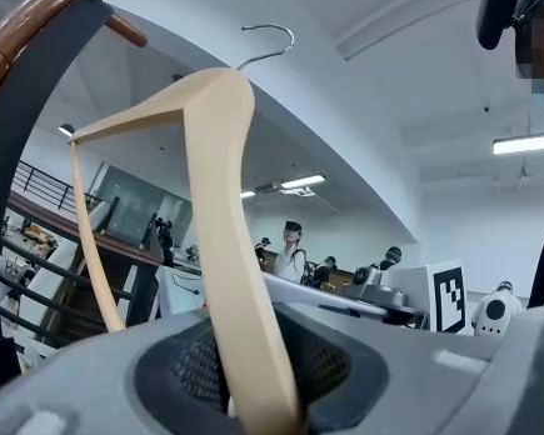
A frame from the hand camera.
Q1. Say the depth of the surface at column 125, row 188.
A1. Around 4.36 meters

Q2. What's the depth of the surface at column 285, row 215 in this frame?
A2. Around 5.22 meters

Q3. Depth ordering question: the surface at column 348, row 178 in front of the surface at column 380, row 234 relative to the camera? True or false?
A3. True

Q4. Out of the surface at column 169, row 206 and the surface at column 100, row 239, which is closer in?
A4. The surface at column 100, row 239

